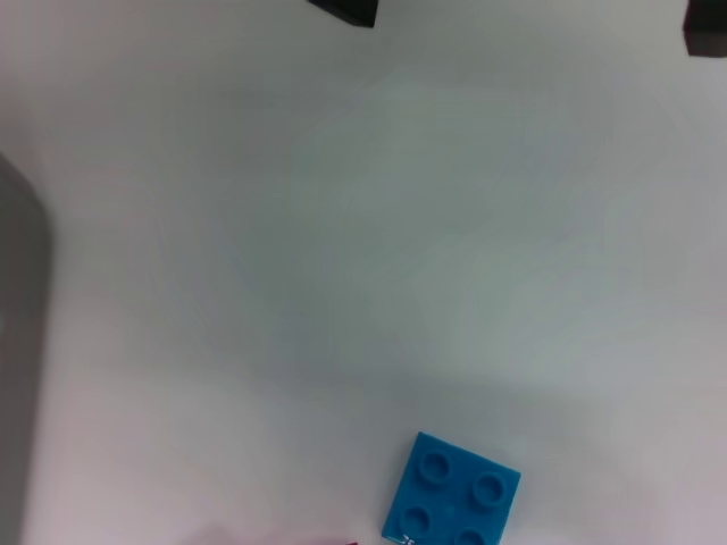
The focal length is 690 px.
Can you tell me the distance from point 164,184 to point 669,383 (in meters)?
0.177

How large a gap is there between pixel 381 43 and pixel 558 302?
0.114 meters

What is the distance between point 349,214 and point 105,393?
0.319 feet

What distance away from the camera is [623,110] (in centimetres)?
24.1

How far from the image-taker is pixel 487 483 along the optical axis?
0.198 m

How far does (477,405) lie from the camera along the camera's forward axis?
0.213 metres

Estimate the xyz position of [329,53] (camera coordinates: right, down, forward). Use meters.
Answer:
(-0.010, -0.082, 0.255)

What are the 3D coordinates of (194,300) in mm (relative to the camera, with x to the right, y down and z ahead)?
(-53, 8, 227)

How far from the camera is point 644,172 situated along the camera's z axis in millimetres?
234

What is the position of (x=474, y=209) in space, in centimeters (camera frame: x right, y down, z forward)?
(4.0, -2.3, 23.3)

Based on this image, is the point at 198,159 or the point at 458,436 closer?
the point at 458,436

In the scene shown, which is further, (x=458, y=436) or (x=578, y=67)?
(x=578, y=67)

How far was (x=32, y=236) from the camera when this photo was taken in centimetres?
21.5

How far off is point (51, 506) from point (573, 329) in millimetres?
168

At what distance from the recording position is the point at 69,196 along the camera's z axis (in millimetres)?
241

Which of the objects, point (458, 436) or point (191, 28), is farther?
point (191, 28)

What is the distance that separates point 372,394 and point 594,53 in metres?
0.145

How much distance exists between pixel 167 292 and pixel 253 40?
0.101 m

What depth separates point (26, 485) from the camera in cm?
20.5

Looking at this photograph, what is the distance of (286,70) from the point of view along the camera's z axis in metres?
0.253

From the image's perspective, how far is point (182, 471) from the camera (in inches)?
8.31
